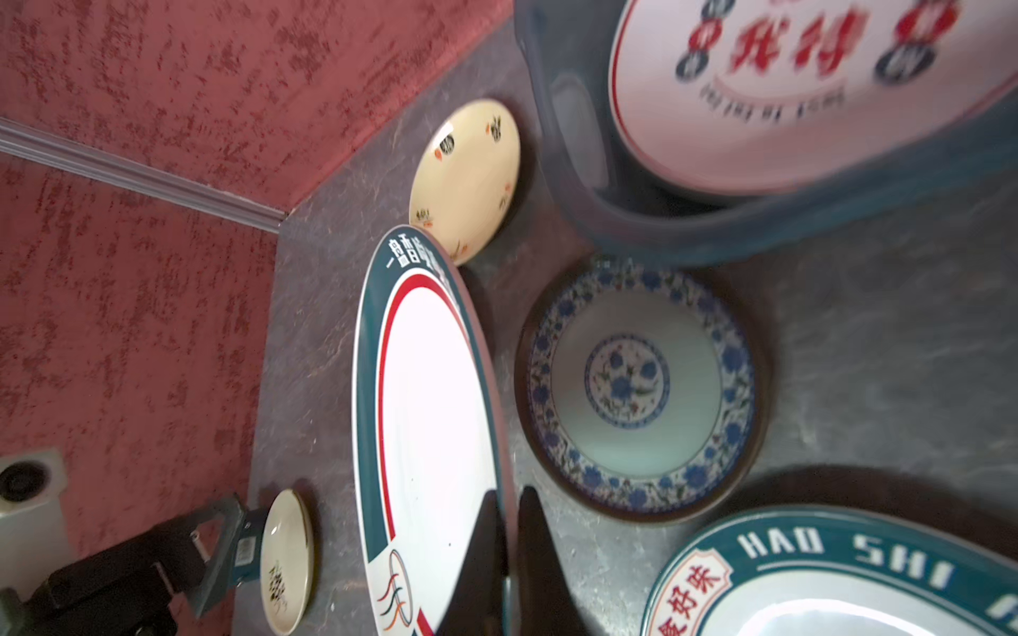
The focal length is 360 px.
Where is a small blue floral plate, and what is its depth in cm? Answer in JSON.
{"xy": [641, 391], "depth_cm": 21.6}
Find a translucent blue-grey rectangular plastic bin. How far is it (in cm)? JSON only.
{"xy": [638, 219], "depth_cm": 15.0}
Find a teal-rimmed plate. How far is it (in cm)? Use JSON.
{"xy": [800, 571], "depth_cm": 15.6}
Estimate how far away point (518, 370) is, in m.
0.26
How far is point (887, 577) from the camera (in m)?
0.14
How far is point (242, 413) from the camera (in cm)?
68.8
